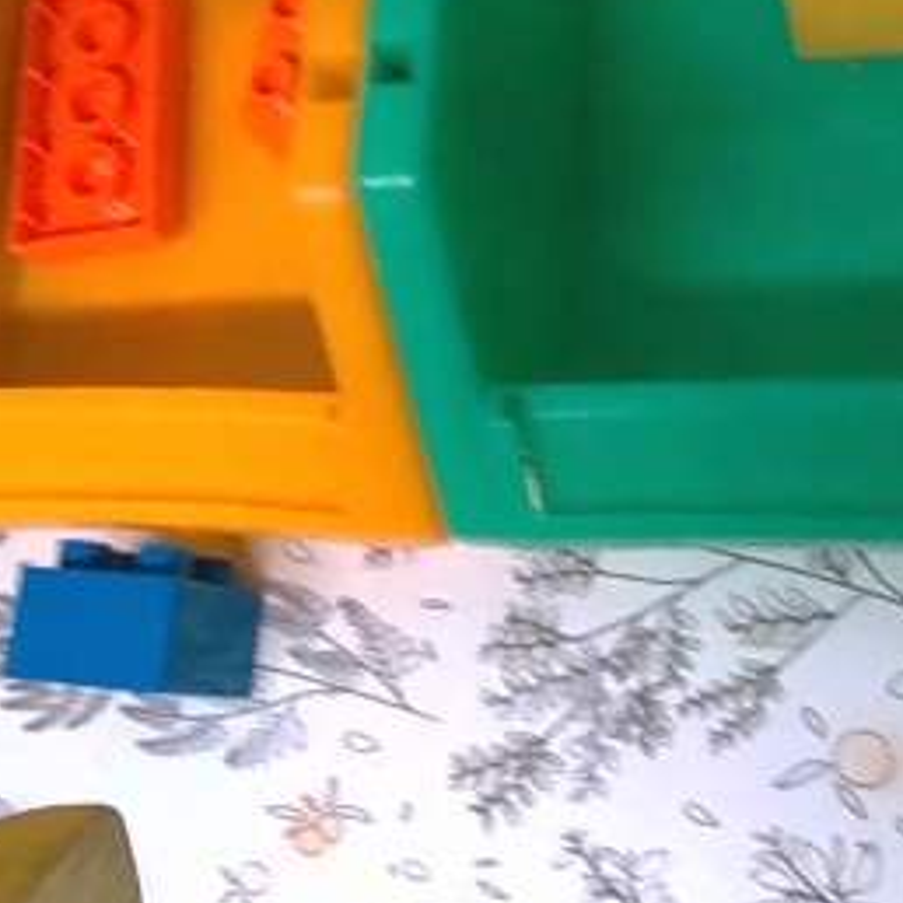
Query: Determine the physical width of the small blue block seen at x=134, y=621. I need it in centimetres. Number only.
Result: 2.4
Query: Before I go further, how long is the small blue block seen at x=134, y=621? I need it in centimetres. Number only.
Result: 4.2
Query: how far away is the small blue block seen at x=134, y=621 from the camera in this shot
I need it in centimetres. Number only.
Result: 22.6
Query: Which one is more distant from the lens: the green bin seen at x=880, y=446 or the table seen at x=810, y=691?
Result: table
